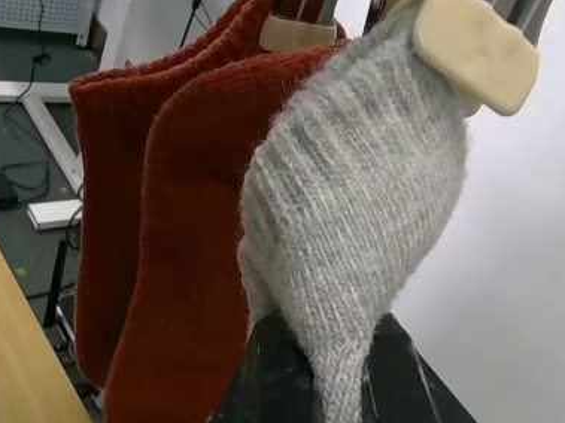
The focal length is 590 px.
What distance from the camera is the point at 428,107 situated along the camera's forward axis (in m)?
0.083

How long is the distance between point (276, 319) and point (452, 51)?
0.044 m

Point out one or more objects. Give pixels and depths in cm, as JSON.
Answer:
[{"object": "grey sock", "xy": [365, 185], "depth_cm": 7.7}]

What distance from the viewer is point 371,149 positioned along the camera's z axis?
0.257 feet

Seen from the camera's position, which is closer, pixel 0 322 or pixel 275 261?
pixel 275 261

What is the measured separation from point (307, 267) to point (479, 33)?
41 mm

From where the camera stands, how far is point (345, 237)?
75mm

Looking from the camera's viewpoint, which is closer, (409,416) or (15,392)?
(409,416)

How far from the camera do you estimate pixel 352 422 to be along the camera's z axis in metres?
0.065

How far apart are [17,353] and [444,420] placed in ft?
0.806

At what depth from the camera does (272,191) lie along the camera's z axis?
0.078 meters

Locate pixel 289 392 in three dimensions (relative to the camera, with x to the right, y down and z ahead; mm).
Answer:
(1, 20, 64)

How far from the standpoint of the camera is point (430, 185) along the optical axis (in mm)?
83

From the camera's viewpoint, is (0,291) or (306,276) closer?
(306,276)

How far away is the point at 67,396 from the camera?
25.4cm

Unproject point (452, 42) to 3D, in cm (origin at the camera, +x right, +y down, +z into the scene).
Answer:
(2.3, -2.3, 8.2)

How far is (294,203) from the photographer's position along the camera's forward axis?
0.076 meters
